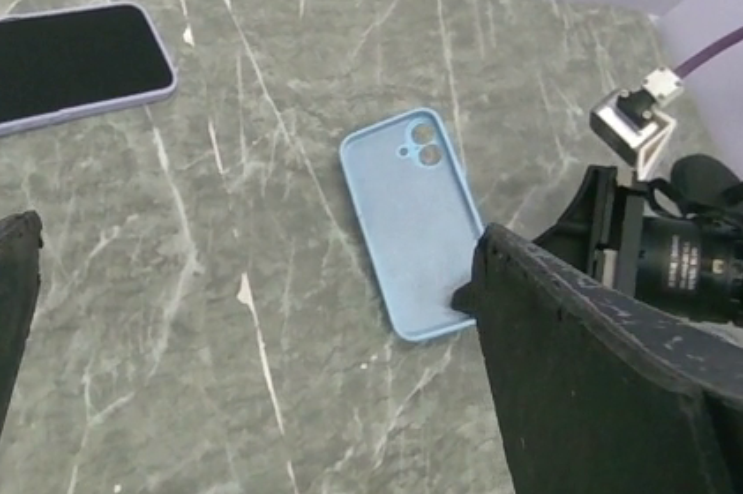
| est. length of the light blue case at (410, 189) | 16 cm |
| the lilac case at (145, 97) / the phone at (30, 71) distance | 8 cm |
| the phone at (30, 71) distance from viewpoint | 47 cm |
